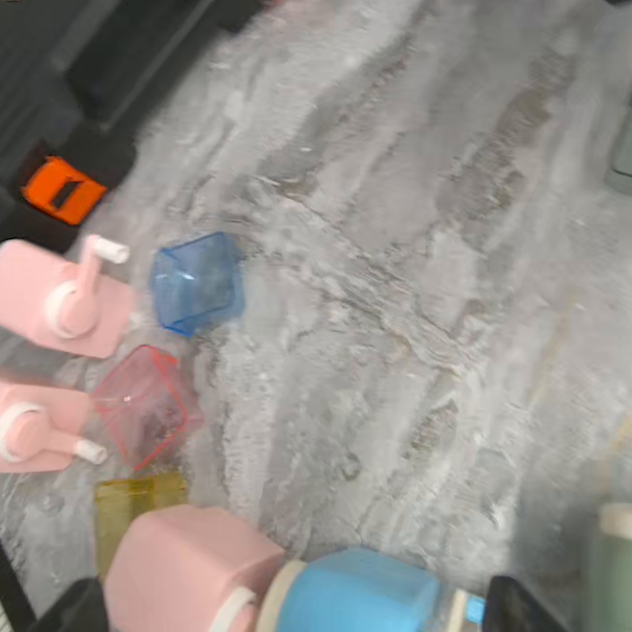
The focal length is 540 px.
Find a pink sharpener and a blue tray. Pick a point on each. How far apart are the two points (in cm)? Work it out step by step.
Pink sharpener: at (185, 582), depth ≈ 26.0 cm
Blue tray: at (197, 284), depth ≈ 38.7 cm
Difference across the image ≈ 14.0 cm
Depth difference = 38.7 − 26.0 = 12.7 cm
Straight-line distance = √(difference across the image² + depth difference²) = √(14.0² + 12.7²) = 18.9 cm
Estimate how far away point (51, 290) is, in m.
0.341
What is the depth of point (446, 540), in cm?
29.0
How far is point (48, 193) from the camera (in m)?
0.388
